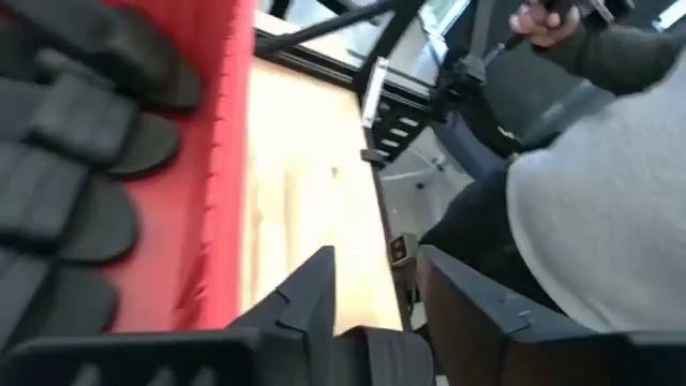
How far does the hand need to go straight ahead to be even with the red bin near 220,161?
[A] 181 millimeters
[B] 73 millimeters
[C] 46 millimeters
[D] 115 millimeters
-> A
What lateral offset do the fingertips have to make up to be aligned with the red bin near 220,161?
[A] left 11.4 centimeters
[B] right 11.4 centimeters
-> A
